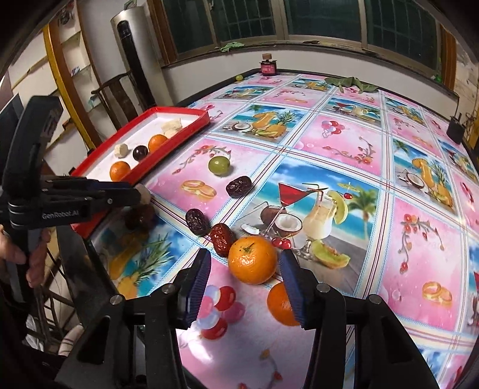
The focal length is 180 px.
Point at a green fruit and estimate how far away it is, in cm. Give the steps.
Position in the image: (218, 165)
Edges: (208, 165), (230, 165)
Span in pixels = 230 - 208 = 22 px
True span ≈ 2.6 cm
Distance = focal length × true span / span in pixels = 180 × 2.6 / 22 = 21.3 cm
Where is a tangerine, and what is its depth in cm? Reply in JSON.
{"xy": [158, 139], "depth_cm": 25.1}
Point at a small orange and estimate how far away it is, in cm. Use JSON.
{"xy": [251, 255], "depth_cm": 12.0}
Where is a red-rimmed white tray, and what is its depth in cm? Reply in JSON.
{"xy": [137, 133], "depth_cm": 36.3}
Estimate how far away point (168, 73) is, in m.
1.575
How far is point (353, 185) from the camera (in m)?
0.181
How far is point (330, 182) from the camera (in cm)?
18.9
